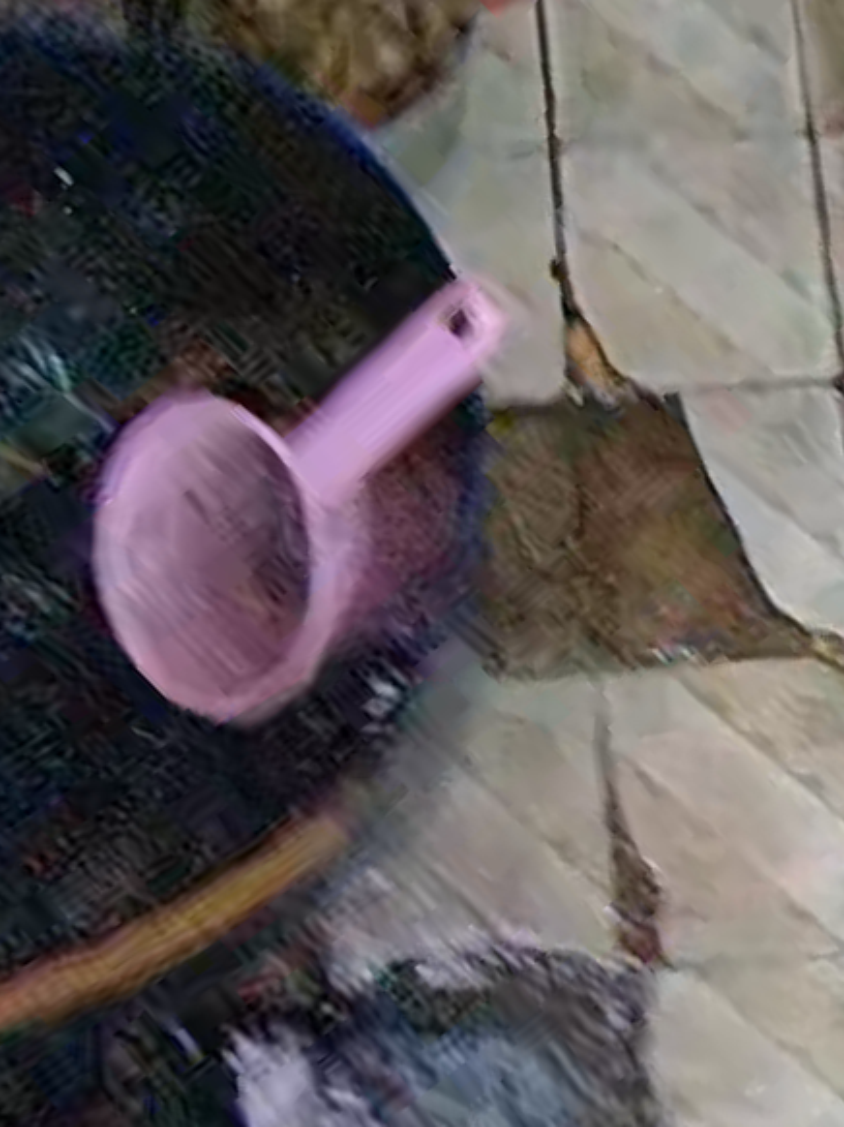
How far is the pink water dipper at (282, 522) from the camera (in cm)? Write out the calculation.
Opposite edges: (462, 277), (214, 722)
Actual size ≈ 22.9 cm
Size in the image = sqrt((462 - 214)^2 + (722 - 277)^2) = 509 px
Focal length ≈ 1320 px
Distance = focal length * actual size / size in the image = 1320 * 22.9 / 509 = 59.4 cm
